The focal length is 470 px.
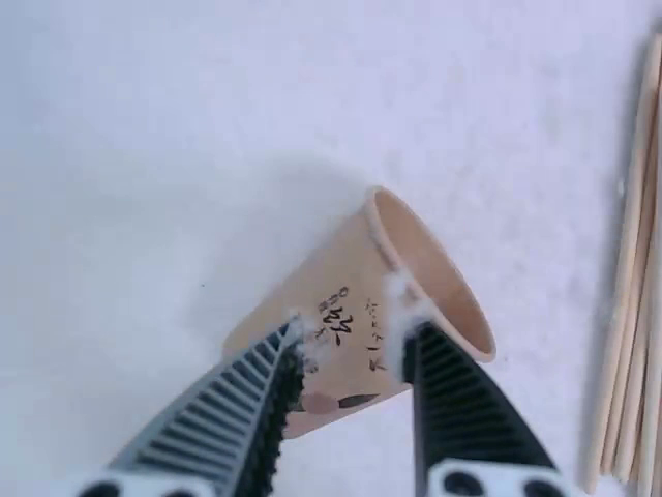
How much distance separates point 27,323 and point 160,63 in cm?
14.0

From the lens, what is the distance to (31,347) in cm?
22.9

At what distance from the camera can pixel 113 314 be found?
0.22m

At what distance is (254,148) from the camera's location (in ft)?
0.62

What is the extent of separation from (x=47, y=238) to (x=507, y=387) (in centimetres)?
22.0

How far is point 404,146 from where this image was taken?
0.611ft

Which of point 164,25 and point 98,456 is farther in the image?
point 98,456

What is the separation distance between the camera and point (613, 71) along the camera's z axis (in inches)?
6.79

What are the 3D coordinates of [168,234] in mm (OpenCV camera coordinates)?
(-67, -4, 203)

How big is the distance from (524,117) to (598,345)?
0.11 m

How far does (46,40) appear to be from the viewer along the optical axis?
178 millimetres

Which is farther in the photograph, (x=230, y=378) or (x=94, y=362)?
(x=94, y=362)

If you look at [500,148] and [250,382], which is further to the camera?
[500,148]

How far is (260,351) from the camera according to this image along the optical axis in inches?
4.72

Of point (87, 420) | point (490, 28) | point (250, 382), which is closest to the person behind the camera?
point (250, 382)

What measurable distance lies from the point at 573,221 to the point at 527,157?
0.03 metres

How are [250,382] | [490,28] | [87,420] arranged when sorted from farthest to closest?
1. [87,420]
2. [490,28]
3. [250,382]

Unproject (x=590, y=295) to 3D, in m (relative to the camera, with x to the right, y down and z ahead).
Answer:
(0.115, 0.022, 0.203)

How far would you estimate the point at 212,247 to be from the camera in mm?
205

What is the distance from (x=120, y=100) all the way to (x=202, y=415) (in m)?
0.14

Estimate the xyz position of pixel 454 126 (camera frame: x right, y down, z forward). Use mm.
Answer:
(51, -45, 183)

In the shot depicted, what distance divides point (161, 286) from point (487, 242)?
145 millimetres

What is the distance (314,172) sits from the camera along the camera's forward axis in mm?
192
